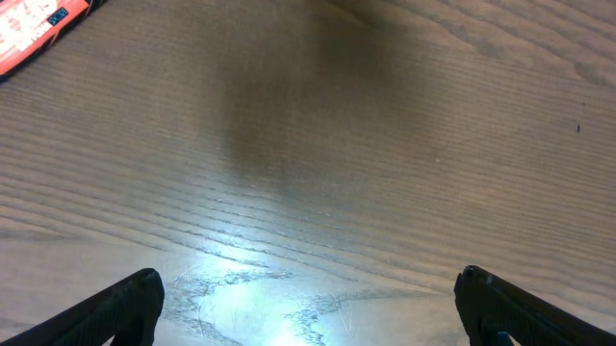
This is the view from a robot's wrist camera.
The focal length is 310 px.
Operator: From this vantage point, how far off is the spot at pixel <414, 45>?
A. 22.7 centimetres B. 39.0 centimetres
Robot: A
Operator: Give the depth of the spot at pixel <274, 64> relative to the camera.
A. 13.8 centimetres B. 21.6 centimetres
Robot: B
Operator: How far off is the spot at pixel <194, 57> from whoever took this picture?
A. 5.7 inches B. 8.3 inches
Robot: B
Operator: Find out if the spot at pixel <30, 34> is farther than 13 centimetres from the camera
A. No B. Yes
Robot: B
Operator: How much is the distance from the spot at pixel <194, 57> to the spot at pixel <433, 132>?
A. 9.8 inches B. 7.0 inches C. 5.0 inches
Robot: B
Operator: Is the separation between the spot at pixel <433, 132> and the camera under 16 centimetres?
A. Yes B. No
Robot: B
